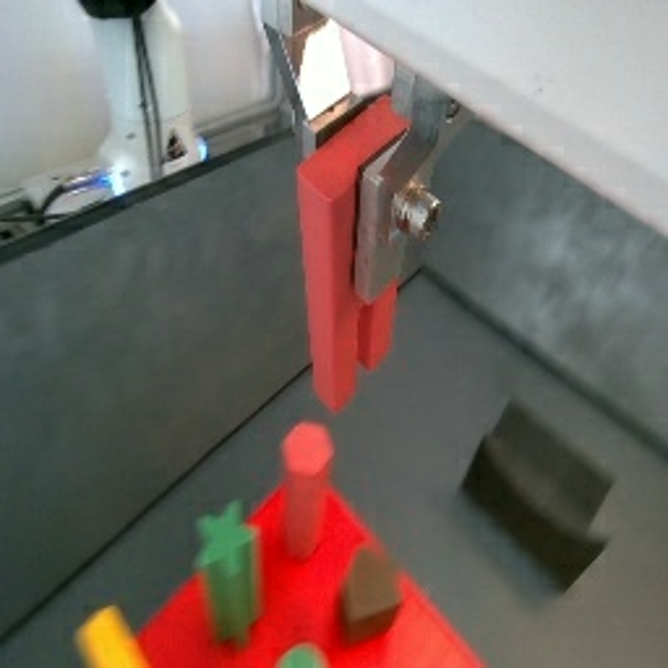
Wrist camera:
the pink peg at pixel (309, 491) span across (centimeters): 3.0
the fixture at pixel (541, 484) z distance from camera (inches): 17.9
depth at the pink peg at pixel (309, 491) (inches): 11.2
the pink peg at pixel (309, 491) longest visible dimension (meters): 0.095
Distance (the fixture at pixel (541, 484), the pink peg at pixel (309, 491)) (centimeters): 30.8
